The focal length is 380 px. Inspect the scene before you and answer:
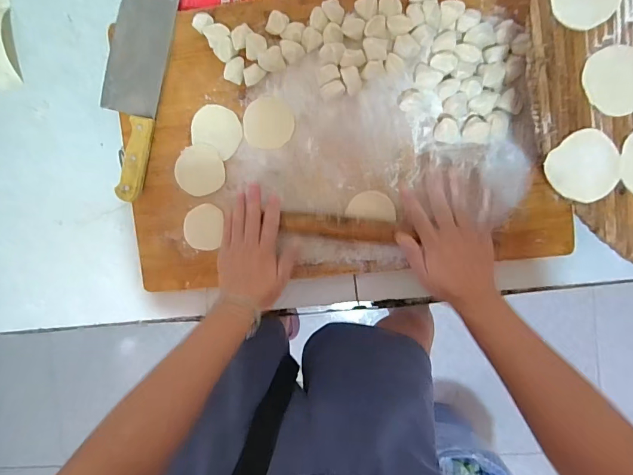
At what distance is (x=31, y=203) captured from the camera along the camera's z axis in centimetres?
54.6

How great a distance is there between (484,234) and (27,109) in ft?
2.092

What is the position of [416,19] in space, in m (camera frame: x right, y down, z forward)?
(0.120, -0.265, 0.452)

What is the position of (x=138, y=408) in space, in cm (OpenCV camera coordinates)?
(-16.3, 15.5, 35.5)

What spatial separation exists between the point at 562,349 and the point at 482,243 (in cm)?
110.5

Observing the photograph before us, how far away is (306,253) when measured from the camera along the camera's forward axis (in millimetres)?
515

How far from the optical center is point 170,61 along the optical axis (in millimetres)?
480

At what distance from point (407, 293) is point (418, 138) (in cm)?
21.2

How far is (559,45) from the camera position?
37.3 cm

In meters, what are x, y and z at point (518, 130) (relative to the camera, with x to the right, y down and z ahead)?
(0.248, -0.133, 0.478)

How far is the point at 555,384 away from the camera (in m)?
0.372

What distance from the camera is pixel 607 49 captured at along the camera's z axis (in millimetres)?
370

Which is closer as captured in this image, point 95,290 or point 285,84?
point 285,84

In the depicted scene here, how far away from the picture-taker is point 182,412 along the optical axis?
36.9cm

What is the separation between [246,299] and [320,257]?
117 millimetres

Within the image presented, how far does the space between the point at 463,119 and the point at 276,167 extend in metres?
0.244

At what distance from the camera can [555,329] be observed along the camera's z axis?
1328mm

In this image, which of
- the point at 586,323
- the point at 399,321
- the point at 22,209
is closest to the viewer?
the point at 22,209

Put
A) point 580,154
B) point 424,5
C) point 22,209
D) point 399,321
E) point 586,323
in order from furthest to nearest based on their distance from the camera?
point 586,323 > point 399,321 > point 22,209 > point 424,5 > point 580,154

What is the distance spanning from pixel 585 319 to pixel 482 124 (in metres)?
1.096

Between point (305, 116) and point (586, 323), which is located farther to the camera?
point (586, 323)

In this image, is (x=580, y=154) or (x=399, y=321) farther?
(x=399, y=321)

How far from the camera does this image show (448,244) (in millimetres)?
459
